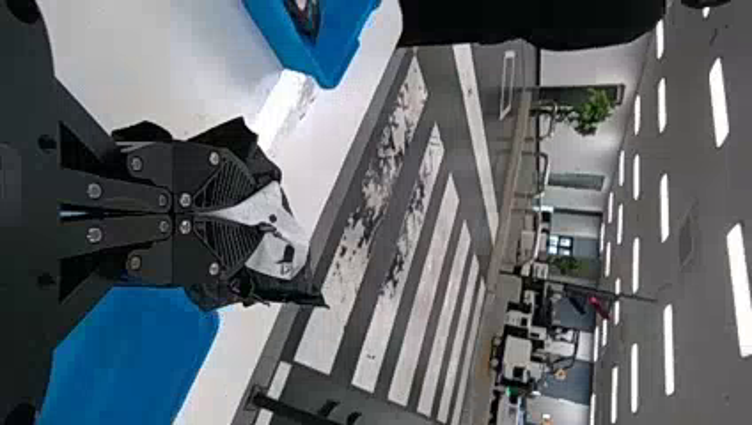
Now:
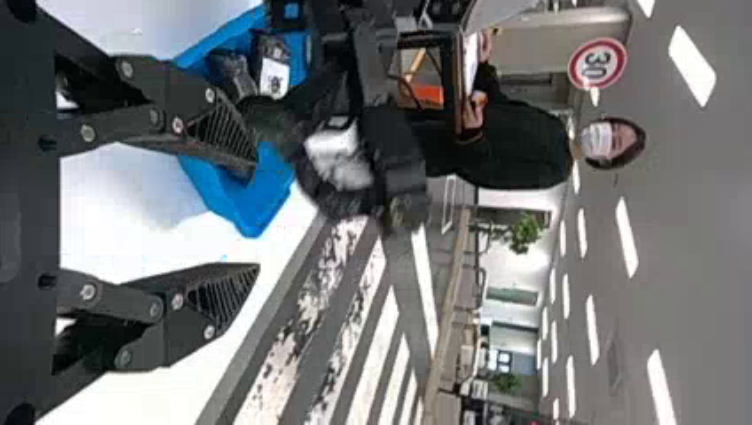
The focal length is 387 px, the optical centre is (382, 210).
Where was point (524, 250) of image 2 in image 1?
[591, 131]
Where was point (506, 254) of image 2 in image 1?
[570, 137]
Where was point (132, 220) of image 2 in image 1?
[221, 70]
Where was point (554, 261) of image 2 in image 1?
[624, 141]
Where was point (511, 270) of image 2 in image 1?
[575, 154]
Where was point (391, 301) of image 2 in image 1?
[451, 189]
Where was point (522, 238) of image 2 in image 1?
[589, 117]
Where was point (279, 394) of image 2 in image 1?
[355, 270]
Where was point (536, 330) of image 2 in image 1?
[600, 214]
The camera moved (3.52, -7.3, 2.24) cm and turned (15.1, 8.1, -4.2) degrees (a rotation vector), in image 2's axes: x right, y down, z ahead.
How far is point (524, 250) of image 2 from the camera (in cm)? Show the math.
In image 1: (591, 131)
Lens distortion: small
Without the rotation = (591, 131) rotated by (-15.1, -8.1, 4.2) degrees = (524, 248)
Parallax in y = 248 - 250 = -2 px, too small to triangulate
Depth by eye: about 907.0 cm
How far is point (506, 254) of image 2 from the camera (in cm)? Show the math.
In image 1: (570, 137)
Lens distortion: small
Without the rotation = (570, 137) rotated by (-15.1, -8.1, 4.2) degrees = (506, 252)
Parallax in y = 252 - 254 = -2 px, too small to triangulate
Depth by eye: about 999.6 cm
